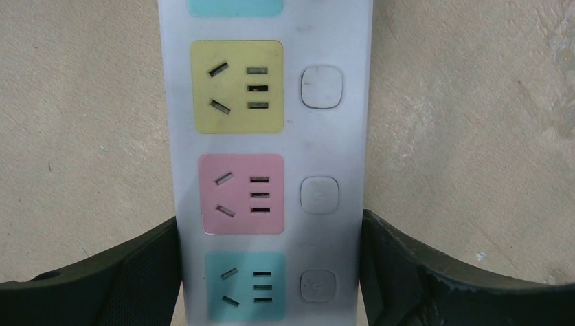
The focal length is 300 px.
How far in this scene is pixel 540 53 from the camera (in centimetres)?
13.6

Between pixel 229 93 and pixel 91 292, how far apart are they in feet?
0.25

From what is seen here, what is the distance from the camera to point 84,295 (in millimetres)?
63

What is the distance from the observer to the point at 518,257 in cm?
15.7

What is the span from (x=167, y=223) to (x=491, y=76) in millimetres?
162

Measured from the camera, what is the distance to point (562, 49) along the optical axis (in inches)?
5.34

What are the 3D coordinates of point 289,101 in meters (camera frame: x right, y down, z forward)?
(0.001, -0.023, 0.112)

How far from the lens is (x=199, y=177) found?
117mm

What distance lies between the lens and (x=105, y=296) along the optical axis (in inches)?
2.80

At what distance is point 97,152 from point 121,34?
5.7cm

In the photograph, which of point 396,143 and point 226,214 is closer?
point 226,214

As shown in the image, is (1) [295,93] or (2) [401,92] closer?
(1) [295,93]

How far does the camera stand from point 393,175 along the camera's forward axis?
0.15m

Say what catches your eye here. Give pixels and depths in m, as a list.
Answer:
- tabletop (79, 136): 0.144 m
- long white power strip (271, 150): 0.115 m

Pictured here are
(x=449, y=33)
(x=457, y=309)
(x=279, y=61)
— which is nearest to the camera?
(x=457, y=309)

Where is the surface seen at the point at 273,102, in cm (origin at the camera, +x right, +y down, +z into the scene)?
(-0.5, -2.3, 11.2)

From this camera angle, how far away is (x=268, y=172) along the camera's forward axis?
4.59 inches

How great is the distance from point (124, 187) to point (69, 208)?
0.106ft
